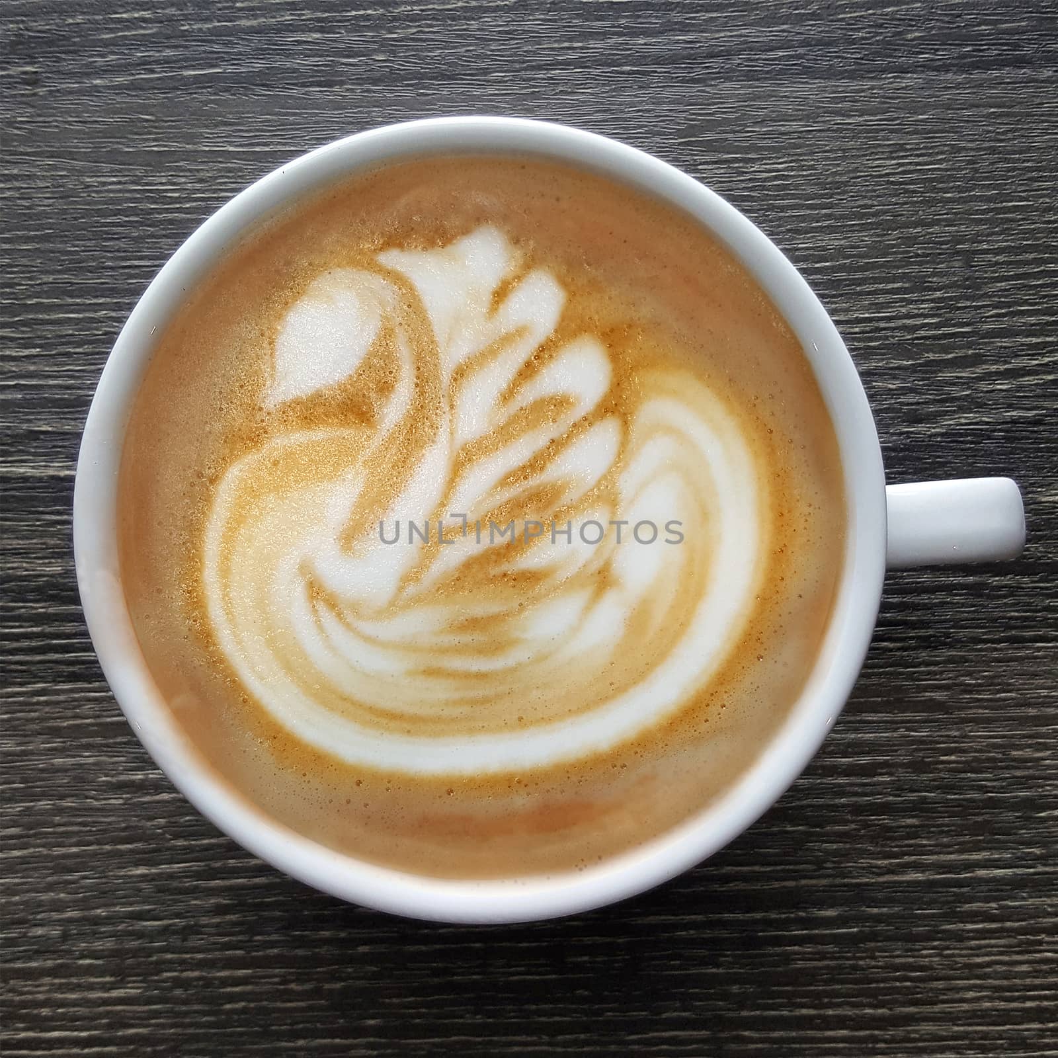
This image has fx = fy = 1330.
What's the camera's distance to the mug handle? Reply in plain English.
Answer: The mug handle lies at roughly 17.4 cm from the camera.
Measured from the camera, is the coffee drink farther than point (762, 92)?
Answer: No.
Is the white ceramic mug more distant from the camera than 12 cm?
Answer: Yes.
